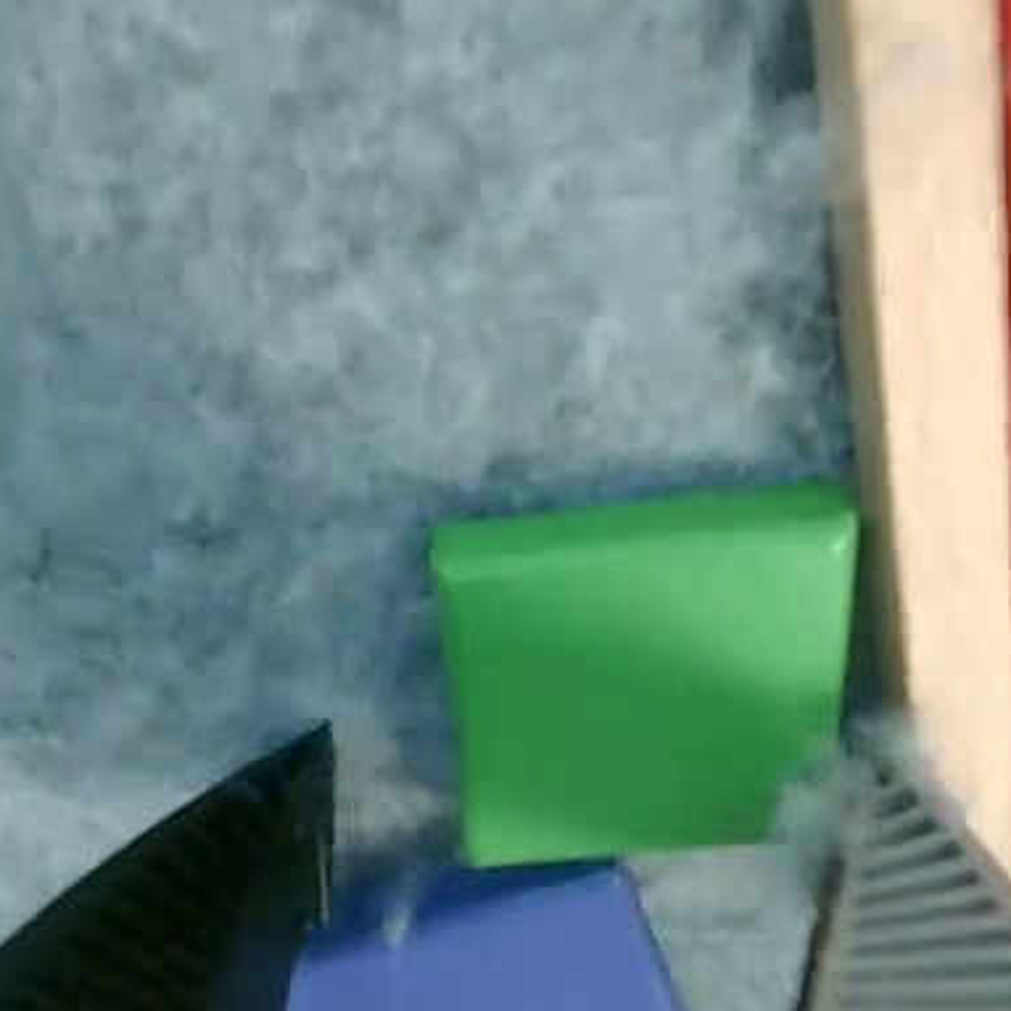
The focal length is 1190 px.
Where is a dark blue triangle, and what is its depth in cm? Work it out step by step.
Position in the image: (521, 983)
Edge pixels: (335, 914), (682, 1006)
Size in the image = √((682 - 335)² + (1006 - 914)²) = 359 px
Real size ≈ 3.9 cm
Distance = focal length × real size / size in the image = 1190 × 3.9 / 359 = 12.9 cm
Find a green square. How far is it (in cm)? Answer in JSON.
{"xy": [640, 674], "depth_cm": 10.5}
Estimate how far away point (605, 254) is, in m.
0.094
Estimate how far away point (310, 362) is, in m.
0.099
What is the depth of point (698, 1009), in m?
0.141
